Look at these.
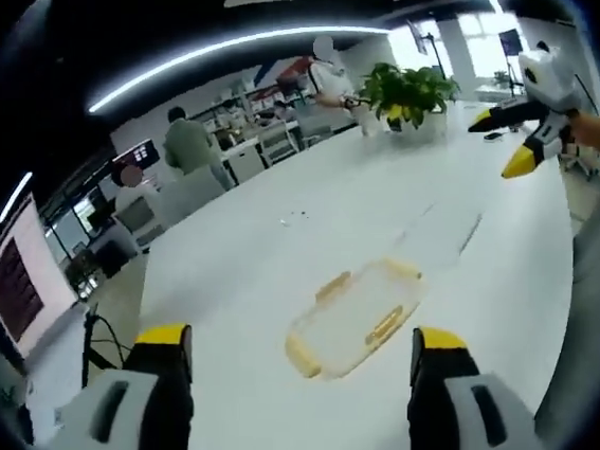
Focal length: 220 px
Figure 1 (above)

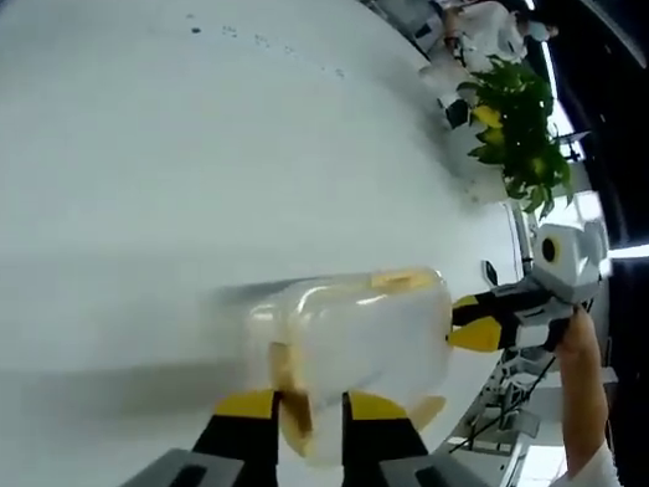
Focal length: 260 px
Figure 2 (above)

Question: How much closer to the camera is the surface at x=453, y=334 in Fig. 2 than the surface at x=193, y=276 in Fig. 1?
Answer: 31.0 centimetres

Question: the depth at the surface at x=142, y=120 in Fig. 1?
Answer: ~393.4 centimetres

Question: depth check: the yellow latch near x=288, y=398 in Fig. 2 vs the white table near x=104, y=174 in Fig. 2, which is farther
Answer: the white table

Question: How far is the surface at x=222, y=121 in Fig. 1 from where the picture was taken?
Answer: ~500.2 centimetres

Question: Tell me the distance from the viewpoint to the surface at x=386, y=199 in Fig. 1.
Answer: ~48.2 centimetres

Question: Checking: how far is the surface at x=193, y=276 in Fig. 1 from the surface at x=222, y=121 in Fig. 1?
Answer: ~554.4 centimetres

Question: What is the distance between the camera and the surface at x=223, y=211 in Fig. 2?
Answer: ~17.7 centimetres

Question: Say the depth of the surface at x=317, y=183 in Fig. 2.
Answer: ~24.3 centimetres

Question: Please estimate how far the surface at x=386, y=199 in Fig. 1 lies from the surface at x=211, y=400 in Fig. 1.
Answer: ~51.3 centimetres

